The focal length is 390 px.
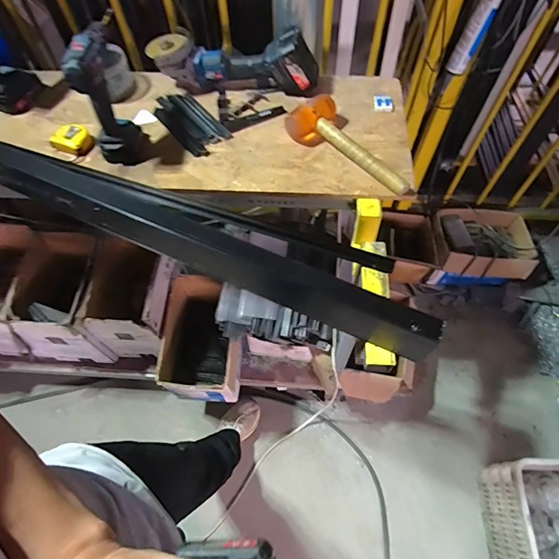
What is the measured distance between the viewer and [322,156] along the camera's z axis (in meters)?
0.81

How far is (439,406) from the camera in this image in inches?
57.22

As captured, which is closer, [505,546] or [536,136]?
[505,546]

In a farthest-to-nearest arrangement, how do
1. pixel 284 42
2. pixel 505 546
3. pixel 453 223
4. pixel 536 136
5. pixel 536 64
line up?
pixel 536 64, pixel 453 223, pixel 536 136, pixel 505 546, pixel 284 42

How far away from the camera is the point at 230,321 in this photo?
3.602 feet

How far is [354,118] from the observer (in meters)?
0.87

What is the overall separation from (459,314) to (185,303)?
110.8 cm

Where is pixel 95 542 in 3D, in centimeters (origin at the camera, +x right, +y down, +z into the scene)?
(-13.0, 18.6, 27.6)

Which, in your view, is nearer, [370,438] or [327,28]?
[327,28]

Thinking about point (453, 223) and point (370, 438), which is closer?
point (370, 438)

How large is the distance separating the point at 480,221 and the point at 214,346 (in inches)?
47.90

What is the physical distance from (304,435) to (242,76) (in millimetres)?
1154

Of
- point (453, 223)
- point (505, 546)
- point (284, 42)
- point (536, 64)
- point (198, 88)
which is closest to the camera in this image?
point (284, 42)

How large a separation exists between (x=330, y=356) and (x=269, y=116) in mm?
658

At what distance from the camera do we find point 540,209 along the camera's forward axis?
1649 millimetres

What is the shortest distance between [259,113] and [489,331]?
1351 mm

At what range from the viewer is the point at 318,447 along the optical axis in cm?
137.3

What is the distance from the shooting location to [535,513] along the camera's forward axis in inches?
47.80

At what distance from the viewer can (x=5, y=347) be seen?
1322 mm

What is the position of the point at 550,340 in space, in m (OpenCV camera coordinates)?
(1.075, 0.243, 1.548)

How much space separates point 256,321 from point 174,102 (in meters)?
0.59

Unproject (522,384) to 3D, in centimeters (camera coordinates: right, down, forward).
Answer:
(94.5, 40.9, 151.3)

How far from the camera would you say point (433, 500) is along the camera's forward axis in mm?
1339
